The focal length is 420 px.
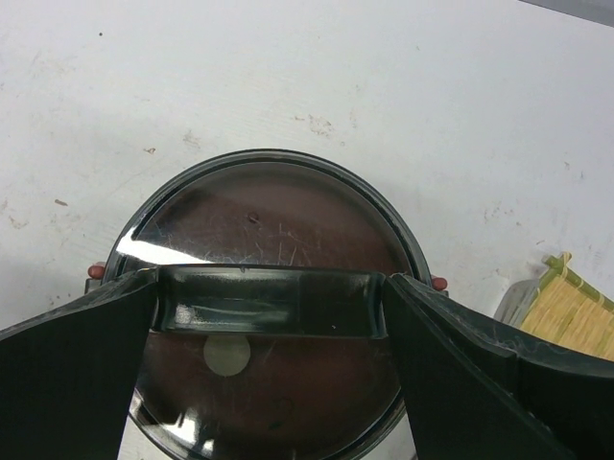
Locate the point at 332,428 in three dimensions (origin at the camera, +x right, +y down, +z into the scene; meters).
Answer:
(0.010, 0.080, 0.168)

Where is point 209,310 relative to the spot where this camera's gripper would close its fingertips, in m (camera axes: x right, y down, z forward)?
(-0.017, 0.008, -0.016)

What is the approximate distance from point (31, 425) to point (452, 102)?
42.3 cm

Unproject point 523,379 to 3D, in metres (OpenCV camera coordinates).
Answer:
(0.035, 0.024, 0.070)

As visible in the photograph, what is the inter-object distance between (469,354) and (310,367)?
0.09 metres

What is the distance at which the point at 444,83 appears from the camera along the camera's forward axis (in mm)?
418

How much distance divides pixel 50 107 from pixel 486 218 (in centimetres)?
42.0

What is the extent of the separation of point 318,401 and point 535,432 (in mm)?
112

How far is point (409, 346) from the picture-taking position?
125 mm

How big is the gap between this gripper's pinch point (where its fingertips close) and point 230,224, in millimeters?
42

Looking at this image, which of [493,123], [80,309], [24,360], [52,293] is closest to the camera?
[24,360]

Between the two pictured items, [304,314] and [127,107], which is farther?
[127,107]

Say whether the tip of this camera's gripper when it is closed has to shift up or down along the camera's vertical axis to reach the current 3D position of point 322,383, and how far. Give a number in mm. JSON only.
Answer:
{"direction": "down", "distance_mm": 44}

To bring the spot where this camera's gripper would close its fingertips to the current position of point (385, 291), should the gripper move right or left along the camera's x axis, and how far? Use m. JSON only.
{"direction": "right", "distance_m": 0.041}

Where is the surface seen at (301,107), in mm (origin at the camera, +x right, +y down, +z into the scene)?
(-6, -117, 399)

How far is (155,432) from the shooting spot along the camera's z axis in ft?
0.52

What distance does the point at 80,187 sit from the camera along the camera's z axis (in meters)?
0.36

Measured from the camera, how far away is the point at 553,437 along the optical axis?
0.06 m

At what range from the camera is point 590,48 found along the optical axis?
0.44 metres

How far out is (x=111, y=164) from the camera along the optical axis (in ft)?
1.21

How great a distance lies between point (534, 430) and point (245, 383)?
118 millimetres

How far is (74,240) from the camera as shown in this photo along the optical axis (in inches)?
13.79

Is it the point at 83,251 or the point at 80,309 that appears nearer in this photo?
the point at 80,309

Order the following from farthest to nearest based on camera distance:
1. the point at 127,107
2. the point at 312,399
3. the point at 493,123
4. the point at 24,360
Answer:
the point at 493,123
the point at 127,107
the point at 312,399
the point at 24,360

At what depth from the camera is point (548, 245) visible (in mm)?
389

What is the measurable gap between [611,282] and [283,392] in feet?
1.17
